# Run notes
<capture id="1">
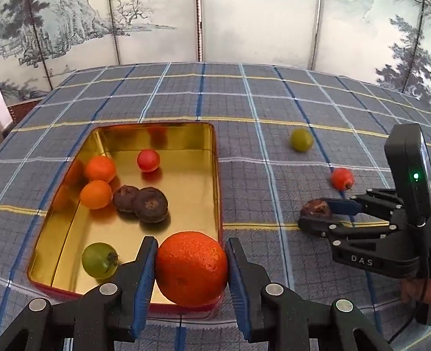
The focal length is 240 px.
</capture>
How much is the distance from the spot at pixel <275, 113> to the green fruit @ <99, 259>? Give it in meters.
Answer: 0.392
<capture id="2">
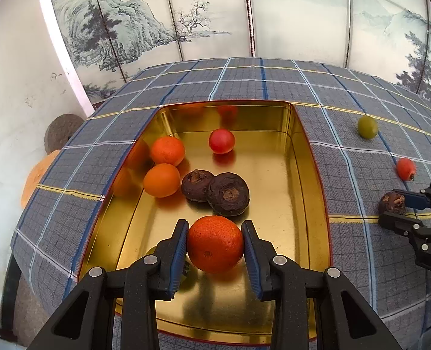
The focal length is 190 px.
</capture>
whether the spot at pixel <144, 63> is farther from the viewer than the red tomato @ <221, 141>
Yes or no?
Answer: Yes
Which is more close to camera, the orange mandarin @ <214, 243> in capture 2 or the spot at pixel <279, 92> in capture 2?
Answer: orange mandarin @ <214, 243> in capture 2
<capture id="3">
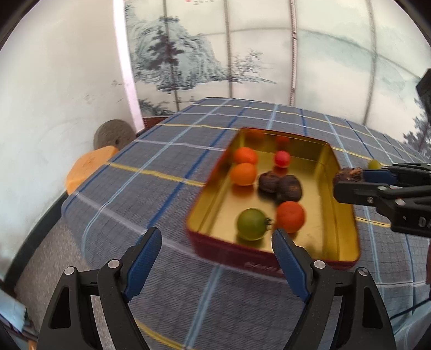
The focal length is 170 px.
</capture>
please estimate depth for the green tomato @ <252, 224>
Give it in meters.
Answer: 0.166
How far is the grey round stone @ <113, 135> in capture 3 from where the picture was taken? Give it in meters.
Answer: 1.352
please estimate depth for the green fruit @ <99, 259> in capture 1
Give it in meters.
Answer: 0.190
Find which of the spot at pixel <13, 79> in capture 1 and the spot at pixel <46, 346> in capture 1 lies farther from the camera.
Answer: spot at pixel <13, 79> in capture 1
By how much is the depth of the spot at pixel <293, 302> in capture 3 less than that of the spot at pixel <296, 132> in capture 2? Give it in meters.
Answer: 0.072
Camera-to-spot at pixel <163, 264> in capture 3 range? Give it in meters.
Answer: 0.165
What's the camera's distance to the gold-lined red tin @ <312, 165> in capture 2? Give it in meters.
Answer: 0.142
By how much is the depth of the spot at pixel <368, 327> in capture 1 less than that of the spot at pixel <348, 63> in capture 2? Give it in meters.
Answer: 0.580
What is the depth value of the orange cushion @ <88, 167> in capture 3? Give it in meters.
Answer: 0.657
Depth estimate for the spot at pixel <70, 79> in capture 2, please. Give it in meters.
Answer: 1.100
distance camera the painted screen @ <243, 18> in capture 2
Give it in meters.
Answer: 0.634
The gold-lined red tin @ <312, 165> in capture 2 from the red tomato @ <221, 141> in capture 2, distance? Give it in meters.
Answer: 0.105
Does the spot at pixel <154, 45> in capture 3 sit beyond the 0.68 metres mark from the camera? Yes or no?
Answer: Yes
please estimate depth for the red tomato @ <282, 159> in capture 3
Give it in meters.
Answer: 0.270
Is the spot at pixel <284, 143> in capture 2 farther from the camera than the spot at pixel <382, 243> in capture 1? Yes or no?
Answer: Yes
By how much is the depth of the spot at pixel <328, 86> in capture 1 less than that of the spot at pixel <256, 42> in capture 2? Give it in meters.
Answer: 0.123
